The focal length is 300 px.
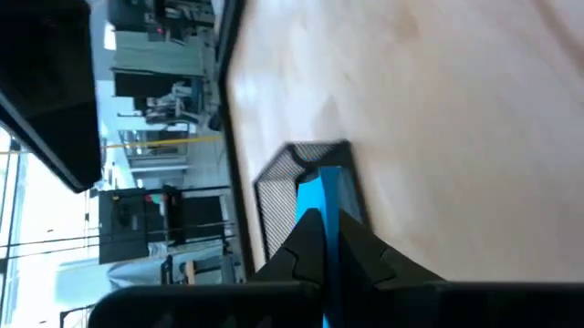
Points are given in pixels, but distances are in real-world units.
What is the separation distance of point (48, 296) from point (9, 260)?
0.544 m

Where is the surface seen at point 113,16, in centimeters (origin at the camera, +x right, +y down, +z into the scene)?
(-247.8, -206.1, 400.0)

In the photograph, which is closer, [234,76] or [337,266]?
[337,266]

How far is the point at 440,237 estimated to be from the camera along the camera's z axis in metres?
0.162

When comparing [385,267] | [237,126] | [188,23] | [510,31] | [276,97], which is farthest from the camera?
[188,23]

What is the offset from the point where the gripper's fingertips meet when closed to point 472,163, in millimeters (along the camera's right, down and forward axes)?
(76, -21, 33)

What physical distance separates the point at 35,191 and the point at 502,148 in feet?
14.466

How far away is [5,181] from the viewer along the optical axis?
3.174 meters

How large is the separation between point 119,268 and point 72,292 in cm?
90.0

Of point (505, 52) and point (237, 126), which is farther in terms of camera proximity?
point (237, 126)

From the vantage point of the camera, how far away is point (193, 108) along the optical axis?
429.6cm

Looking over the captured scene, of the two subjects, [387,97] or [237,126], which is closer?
[387,97]

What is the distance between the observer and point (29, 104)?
12.4cm

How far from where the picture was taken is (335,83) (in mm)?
250

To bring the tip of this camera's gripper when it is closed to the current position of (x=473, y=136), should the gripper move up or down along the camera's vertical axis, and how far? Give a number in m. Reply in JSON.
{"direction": "up", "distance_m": 0.034}

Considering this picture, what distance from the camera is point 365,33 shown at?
8.24 inches

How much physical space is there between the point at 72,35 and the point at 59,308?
4.075 m

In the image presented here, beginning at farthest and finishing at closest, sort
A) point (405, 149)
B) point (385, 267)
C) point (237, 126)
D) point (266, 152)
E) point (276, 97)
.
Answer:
1. point (237, 126)
2. point (266, 152)
3. point (276, 97)
4. point (405, 149)
5. point (385, 267)

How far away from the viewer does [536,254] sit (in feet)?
0.392

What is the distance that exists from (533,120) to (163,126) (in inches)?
195.36

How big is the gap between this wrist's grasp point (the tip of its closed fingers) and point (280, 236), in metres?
0.190

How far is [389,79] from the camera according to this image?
0.627 ft

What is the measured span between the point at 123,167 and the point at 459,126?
5.127m

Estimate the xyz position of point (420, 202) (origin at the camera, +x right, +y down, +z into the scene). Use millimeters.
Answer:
(74, 21, 173)

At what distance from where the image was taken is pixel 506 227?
0.129 meters

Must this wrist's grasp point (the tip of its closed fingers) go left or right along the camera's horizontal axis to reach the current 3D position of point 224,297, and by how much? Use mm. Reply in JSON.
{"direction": "left", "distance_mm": 19}

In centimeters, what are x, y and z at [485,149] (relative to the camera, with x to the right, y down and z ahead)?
(8.9, -0.8, 13.6)
